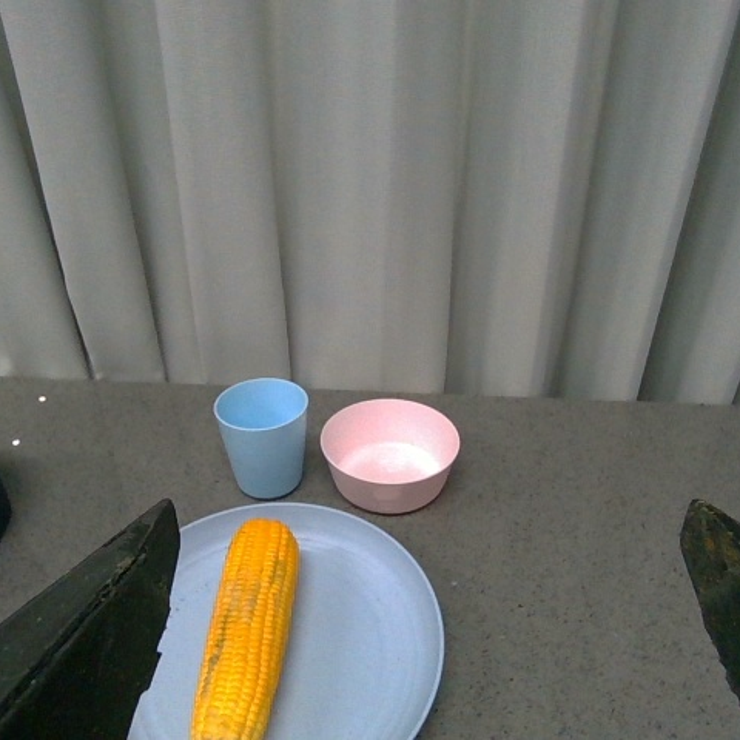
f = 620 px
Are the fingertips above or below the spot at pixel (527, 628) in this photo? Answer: above
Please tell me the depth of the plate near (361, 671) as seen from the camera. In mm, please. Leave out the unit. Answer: 386
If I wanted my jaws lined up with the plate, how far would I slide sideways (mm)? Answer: 12 to the left
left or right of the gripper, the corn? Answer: left
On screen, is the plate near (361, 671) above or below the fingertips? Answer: below
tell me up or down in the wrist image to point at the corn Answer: down
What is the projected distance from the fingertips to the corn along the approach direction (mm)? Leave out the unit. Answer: 186
